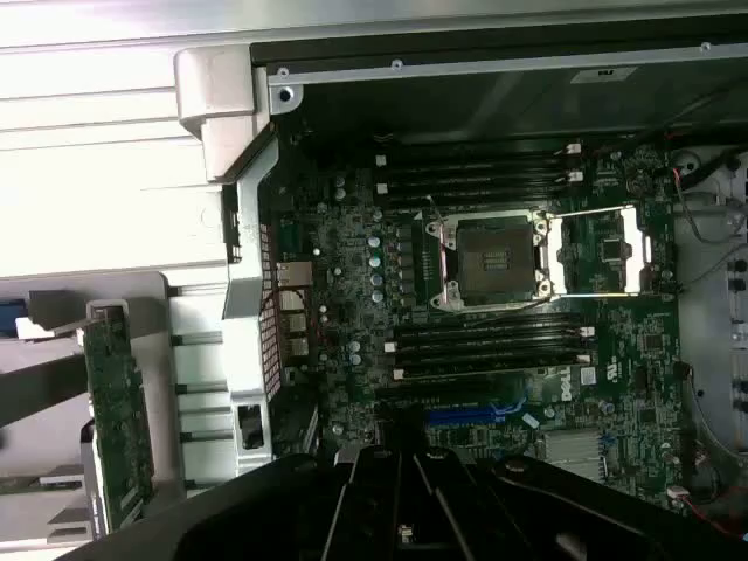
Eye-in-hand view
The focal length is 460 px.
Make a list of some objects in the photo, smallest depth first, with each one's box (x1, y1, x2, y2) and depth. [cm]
- green computer motherboard: [261, 139, 684, 507]; 35.1 cm
- silver metal heatsink: [546, 429, 602, 483]; 35.3 cm

